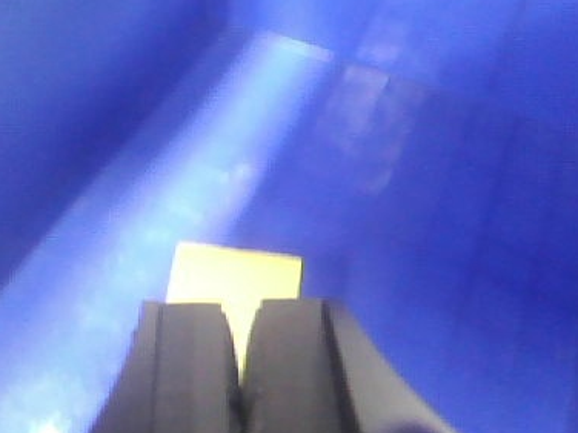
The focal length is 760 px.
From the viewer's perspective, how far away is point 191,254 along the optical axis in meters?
0.382

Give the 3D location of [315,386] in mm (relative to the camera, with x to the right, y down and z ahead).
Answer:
(3, 21, 97)

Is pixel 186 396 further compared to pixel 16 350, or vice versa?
pixel 16 350

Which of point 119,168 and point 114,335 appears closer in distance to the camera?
point 114,335

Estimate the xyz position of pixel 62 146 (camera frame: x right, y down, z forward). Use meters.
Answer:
(-0.133, -0.041, 0.437)

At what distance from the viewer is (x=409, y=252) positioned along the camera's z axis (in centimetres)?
45.0

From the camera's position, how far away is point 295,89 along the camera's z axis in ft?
1.778

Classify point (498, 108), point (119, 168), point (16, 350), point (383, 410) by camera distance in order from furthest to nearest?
point (498, 108) > point (119, 168) > point (16, 350) > point (383, 410)

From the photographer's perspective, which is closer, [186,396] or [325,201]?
[186,396]

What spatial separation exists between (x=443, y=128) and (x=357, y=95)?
2.51 inches

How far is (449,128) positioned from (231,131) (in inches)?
5.96

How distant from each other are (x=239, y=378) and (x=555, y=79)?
46.0 cm

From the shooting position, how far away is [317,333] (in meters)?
0.107

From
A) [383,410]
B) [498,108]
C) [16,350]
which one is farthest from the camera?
[498,108]

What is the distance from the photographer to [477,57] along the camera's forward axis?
1.702 ft

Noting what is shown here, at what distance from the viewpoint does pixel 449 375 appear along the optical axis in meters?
0.399

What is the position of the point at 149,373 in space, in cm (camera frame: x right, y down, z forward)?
(-1.8, 2.0, 9.7)

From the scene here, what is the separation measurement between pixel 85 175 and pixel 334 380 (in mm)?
387

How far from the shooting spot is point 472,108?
546 millimetres

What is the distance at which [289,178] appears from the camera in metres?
0.482

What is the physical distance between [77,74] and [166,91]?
10.7 centimetres

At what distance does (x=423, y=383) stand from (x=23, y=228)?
0.754 feet

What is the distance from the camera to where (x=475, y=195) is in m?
0.489
